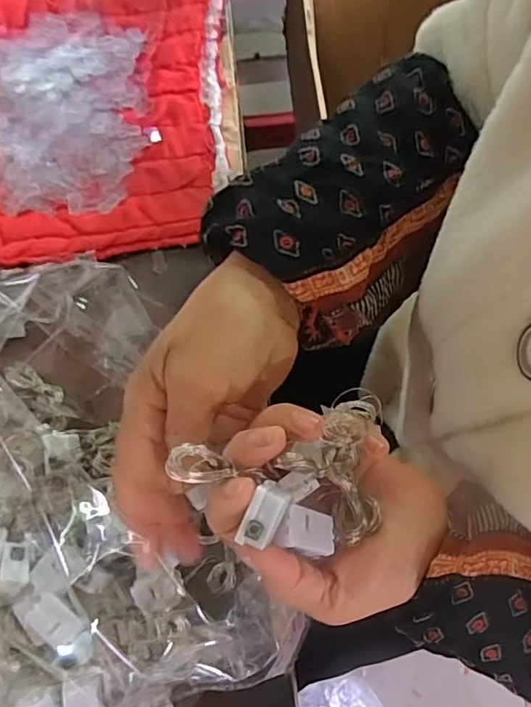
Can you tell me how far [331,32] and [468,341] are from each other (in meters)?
0.89

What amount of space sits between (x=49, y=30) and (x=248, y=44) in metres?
1.09

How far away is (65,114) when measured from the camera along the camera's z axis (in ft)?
1.62

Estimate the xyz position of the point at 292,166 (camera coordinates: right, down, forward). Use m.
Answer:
(0.022, -0.086, 0.295)

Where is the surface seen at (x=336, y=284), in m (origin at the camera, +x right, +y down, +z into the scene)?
(0.042, -0.030, 0.282)

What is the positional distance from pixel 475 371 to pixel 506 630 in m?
0.13

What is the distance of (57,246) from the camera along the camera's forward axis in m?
0.45

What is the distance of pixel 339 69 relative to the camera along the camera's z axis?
3.385 feet

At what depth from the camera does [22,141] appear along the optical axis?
0.49 metres

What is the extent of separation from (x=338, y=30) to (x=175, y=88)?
0.61 metres

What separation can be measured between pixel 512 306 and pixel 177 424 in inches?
6.32

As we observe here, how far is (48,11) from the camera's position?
1.780ft

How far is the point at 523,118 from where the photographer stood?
23.8 cm

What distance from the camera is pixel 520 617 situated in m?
0.22

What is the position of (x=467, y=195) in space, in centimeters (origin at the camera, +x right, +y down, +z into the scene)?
(10.4, -7.2, 26.4)

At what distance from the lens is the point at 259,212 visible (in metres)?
0.28

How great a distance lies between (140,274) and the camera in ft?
1.44
